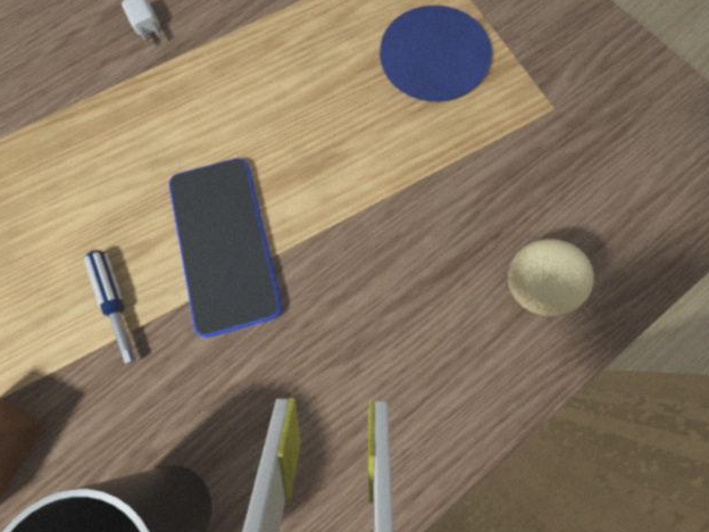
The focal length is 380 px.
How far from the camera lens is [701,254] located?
12.37 inches

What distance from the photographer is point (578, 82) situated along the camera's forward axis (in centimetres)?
35.4

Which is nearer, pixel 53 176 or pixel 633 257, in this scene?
pixel 633 257

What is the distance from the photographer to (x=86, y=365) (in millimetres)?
307

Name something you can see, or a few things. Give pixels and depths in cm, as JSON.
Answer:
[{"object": "coaster", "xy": [435, 53], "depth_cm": 35.9}, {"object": "screwdriver", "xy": [109, 298], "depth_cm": 30.1}, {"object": "plug", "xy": [141, 16], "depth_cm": 36.2}, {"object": "ball", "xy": [550, 277], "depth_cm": 25.9}, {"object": "phone", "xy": [224, 248], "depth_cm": 31.6}]

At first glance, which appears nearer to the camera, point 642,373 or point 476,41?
point 476,41

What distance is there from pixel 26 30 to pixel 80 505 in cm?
43.9

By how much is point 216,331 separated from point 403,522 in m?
0.197

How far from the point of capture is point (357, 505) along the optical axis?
27.8cm

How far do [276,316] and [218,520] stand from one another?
0.495ft

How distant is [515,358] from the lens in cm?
29.9

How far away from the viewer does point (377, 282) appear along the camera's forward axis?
0.316 metres

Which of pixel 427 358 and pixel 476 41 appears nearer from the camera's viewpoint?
pixel 427 358

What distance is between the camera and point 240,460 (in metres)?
0.287

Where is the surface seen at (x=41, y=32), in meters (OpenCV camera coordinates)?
(-0.311, -0.232, 0.384)

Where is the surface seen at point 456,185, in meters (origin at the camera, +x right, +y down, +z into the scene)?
(0.088, -0.070, 0.334)

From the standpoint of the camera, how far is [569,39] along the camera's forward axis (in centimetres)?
36.5

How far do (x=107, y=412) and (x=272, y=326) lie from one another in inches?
5.54
